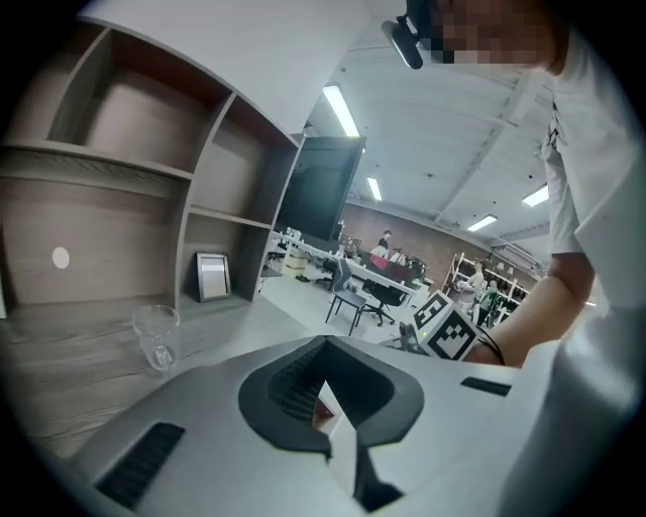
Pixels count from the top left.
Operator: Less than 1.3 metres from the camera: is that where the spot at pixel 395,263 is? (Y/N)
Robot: N
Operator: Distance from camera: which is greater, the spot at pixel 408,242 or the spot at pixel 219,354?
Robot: the spot at pixel 408,242
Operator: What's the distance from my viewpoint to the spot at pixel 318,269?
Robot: 4.58 metres
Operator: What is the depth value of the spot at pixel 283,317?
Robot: 0.50 metres
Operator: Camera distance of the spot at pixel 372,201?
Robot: 4.52 metres
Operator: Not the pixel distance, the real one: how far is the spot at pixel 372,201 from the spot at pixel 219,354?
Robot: 5.09 metres
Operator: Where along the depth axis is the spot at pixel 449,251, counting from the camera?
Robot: 3.74 metres
